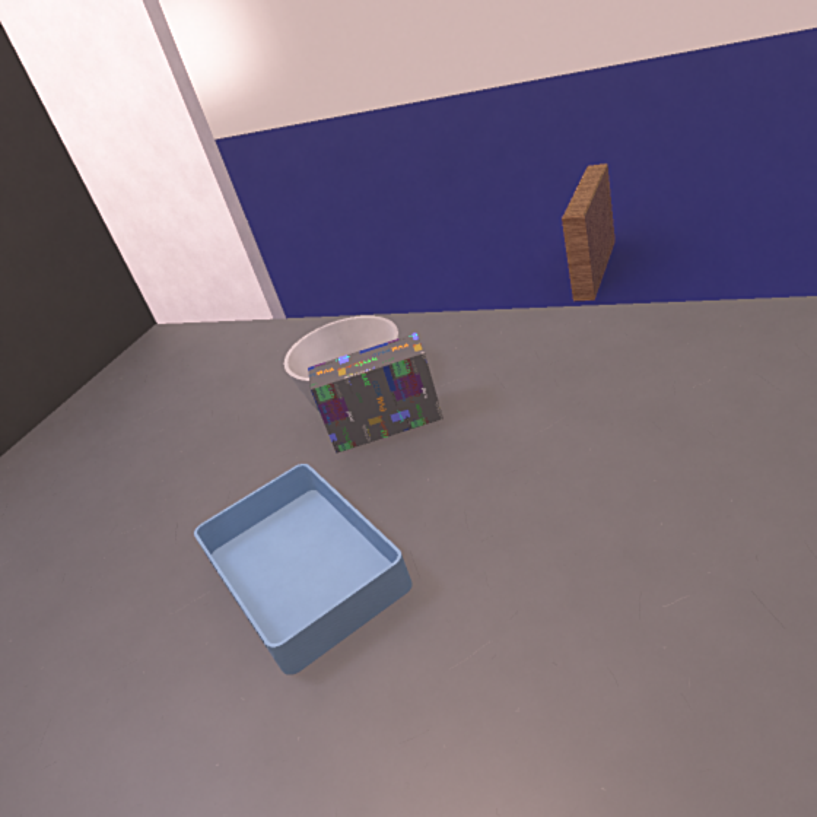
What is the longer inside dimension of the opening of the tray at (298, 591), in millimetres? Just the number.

164

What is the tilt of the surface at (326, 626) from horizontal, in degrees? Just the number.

90

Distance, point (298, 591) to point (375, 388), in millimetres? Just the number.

202

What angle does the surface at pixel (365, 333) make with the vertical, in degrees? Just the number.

13

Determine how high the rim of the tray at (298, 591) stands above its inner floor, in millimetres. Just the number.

30

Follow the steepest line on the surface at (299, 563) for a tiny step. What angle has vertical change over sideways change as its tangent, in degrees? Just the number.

0

